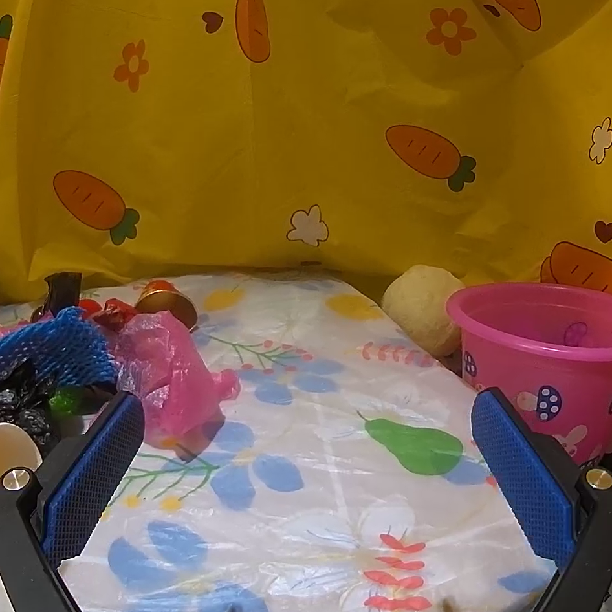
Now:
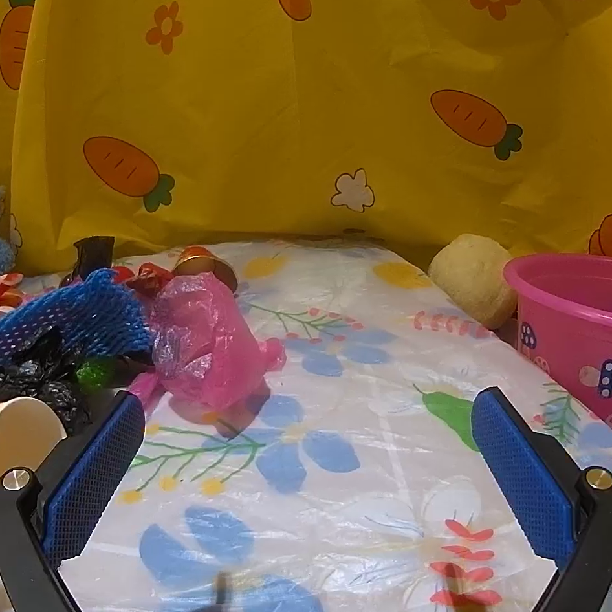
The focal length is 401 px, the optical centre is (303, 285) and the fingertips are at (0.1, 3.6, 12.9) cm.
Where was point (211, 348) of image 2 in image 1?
[168, 380]
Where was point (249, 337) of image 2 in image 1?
[203, 370]
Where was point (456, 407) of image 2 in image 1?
[397, 432]
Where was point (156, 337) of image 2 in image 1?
[120, 369]
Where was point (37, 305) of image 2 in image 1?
[13, 338]
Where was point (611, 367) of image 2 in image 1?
[547, 392]
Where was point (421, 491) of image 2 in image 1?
[359, 508]
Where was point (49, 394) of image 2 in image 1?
[25, 421]
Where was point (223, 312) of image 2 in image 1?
[179, 347]
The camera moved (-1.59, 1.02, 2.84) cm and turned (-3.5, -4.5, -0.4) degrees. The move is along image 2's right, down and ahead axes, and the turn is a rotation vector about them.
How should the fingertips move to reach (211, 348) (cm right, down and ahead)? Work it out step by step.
Match in image 1: (168, 380)
Lens distortion: small
Without the rotation = (168, 380) rotated by (3.5, 4.5, 0.4) degrees = (203, 352)
Parallax in x = 203 - 211 = -8 px, too small to triangulate
Depth by eye ≈ 25.8 cm
Right of the camera ≈ -6.1 cm
Down from the camera ≈ 4.2 cm
Offset = (right, down, depth) - fingertips = (-6.1, 4.2, 25.8) - (0.1, 3.6, 12.9) = (-6.2, 0.6, 12.9) cm
Would closing now pinch that exact spot? no
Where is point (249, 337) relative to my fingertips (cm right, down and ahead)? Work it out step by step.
Match in image 1: (203, 370)
Lens distortion: too large to triangulate
Depth by eye ≈ 27.5 cm
Right of the camera = (x - centre x) * depth / focal length = (249 - 303) * 27.5 / 401 = -3.7 cm
Down from the camera = (y - centre y) * depth / focal length = (337 - 285) * 27.5 / 401 = 3.6 cm
Offset = (right, down, depth) - fingertips = (-3.7, 3.6, 27.5) - (0.1, 3.6, 12.9) = (-3.8, 0.0, 14.6) cm
Would closing now pinch that exact spot? no
